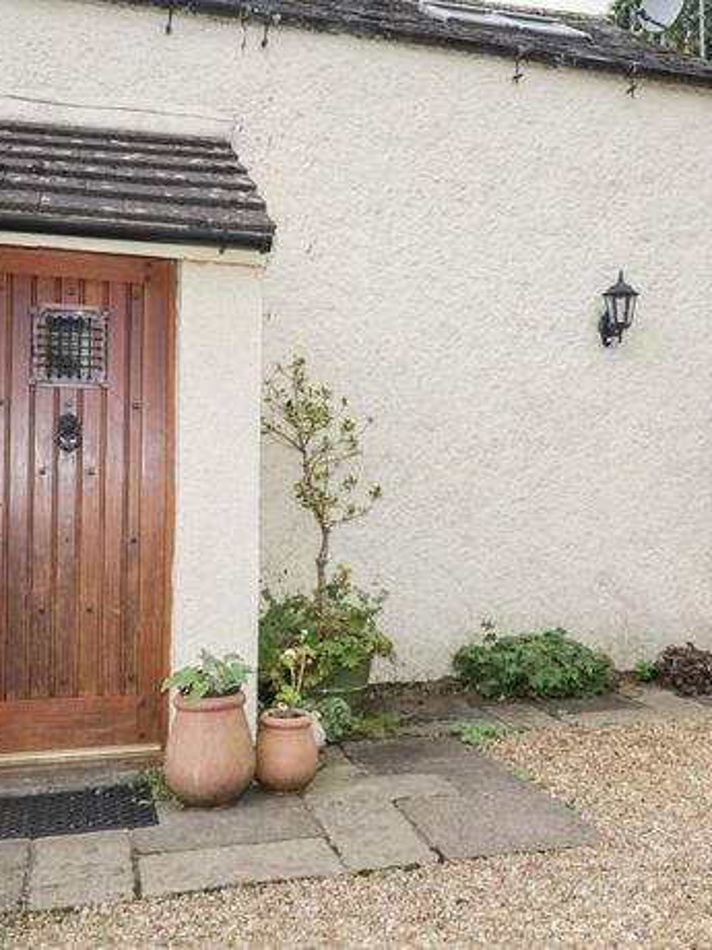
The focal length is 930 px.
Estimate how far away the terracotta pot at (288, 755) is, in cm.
414.8
